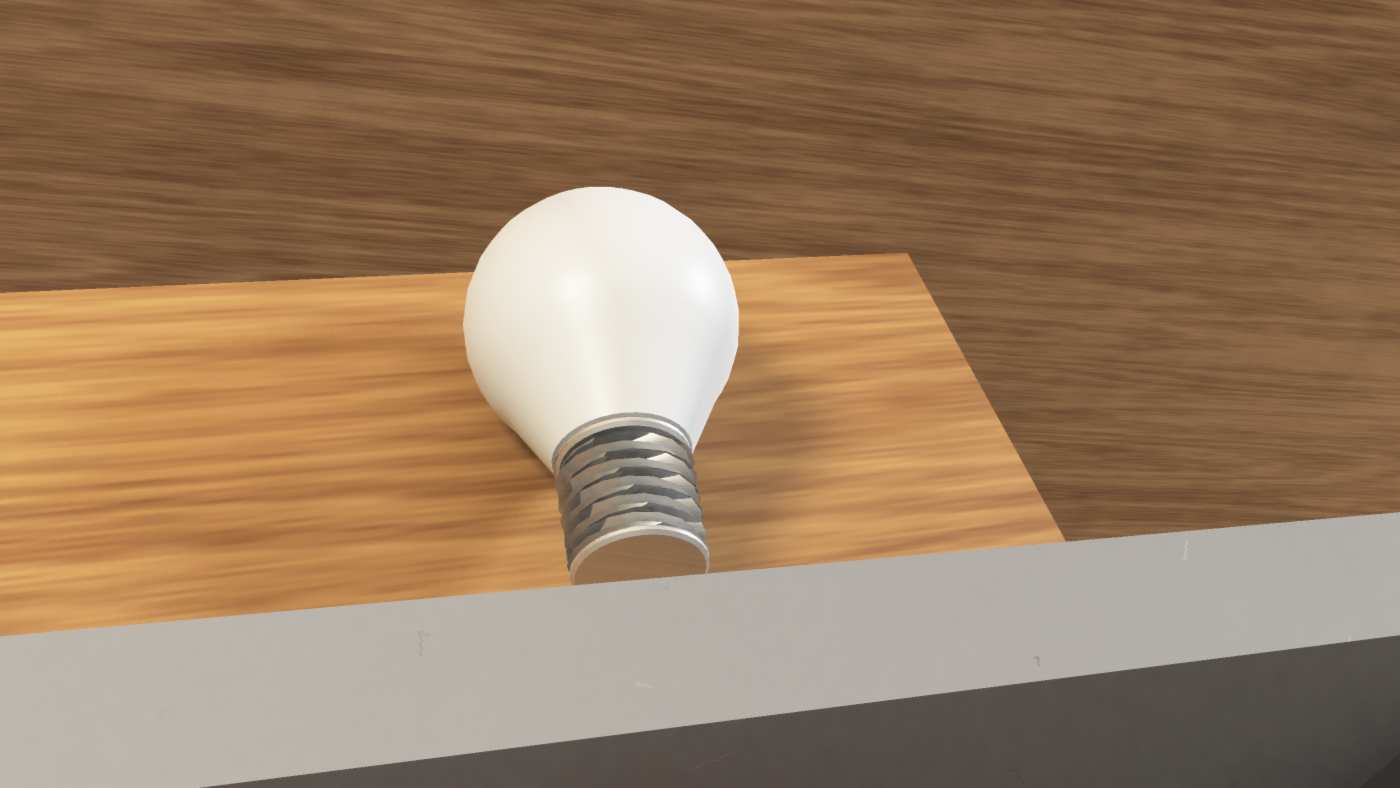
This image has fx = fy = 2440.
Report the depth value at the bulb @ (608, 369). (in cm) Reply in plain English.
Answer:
The bulb @ (608, 369) sits about 28.7 cm away.
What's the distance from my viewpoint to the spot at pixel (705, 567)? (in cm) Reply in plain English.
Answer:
28.3 cm from the camera.
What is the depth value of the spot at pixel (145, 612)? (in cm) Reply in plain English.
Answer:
I'd say 27.2 cm.
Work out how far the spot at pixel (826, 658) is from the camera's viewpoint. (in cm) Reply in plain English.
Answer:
20.6 cm, roughly.
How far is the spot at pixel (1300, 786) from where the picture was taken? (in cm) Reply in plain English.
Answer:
Approximately 26.9 cm.
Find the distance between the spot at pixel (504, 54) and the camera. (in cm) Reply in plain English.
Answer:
I'd estimate 67.5 cm.
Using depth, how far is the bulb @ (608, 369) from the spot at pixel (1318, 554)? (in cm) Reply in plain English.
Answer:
About 8.7 cm, straight-line.
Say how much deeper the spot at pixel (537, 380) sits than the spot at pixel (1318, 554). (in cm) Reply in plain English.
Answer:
Approximately 4.8 cm.
